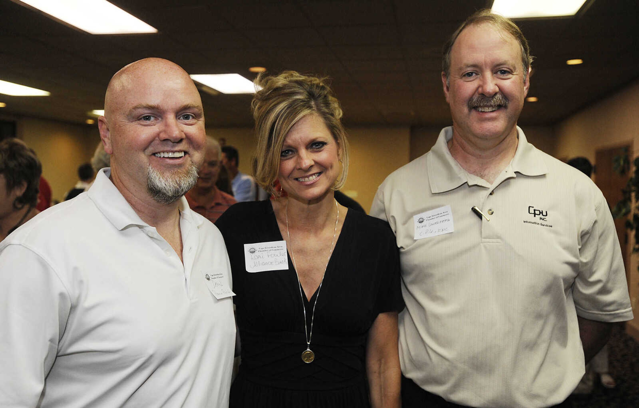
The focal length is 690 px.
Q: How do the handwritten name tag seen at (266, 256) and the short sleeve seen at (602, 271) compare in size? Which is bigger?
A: short sleeve
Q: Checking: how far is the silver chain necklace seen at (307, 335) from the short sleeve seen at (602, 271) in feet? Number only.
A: 1.9
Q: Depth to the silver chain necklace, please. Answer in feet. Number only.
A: 4.3
